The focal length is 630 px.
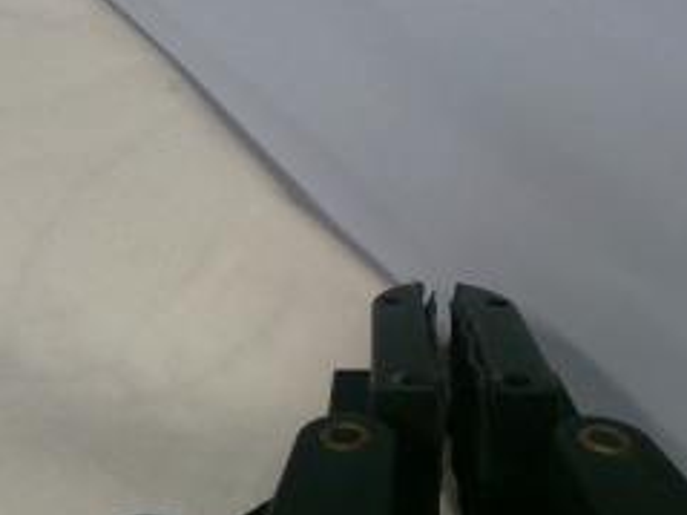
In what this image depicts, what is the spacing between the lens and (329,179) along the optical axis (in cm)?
13.5

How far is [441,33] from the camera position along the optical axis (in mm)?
143

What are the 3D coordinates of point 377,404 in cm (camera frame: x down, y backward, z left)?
(1.8, -7.4, -0.4)

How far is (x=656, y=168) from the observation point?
11.9 cm

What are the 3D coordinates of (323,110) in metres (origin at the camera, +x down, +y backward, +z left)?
(-0.033, -0.143, 0.004)

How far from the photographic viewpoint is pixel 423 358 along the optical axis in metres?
0.080

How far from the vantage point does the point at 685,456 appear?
0.097 meters

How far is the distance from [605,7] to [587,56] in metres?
0.014

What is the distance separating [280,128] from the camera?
143mm

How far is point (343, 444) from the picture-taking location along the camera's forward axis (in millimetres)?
68

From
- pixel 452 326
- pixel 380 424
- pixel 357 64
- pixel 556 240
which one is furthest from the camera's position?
pixel 357 64

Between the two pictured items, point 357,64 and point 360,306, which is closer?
point 360,306

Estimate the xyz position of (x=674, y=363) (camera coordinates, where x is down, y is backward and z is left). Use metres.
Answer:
(0.018, -0.103, -0.057)

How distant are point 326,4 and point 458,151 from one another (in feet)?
0.173

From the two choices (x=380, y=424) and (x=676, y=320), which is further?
(x=676, y=320)

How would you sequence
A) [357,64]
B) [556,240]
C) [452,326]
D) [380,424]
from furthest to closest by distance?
[357,64]
[556,240]
[452,326]
[380,424]

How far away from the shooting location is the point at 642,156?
120mm

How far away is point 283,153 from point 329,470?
3.54 inches

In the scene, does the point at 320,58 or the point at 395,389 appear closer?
the point at 395,389

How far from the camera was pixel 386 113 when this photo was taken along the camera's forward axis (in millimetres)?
139

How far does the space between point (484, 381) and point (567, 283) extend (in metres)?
0.045
